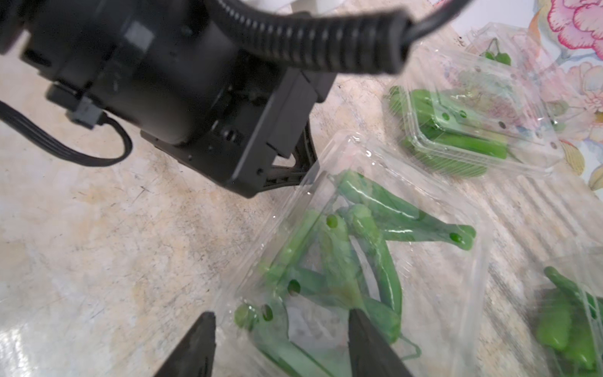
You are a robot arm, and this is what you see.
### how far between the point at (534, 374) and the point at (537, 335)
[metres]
0.033 metres

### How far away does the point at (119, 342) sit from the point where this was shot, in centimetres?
15.2 centimetres

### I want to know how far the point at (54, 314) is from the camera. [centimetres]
14.4 centimetres

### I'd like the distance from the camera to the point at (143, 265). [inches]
6.7 inches

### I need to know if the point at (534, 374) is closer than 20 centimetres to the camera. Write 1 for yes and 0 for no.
0

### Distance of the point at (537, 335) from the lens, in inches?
11.0 inches

